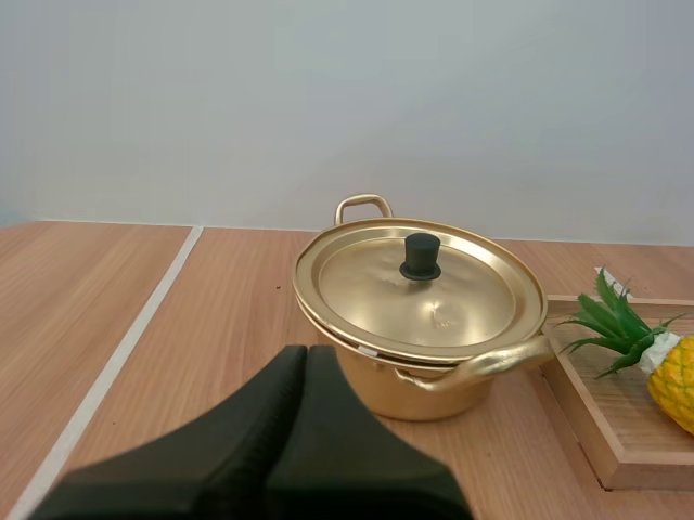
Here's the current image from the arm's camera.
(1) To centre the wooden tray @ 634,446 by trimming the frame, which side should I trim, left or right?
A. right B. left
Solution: B. left
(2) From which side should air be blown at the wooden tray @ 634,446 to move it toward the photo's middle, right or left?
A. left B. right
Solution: B. right
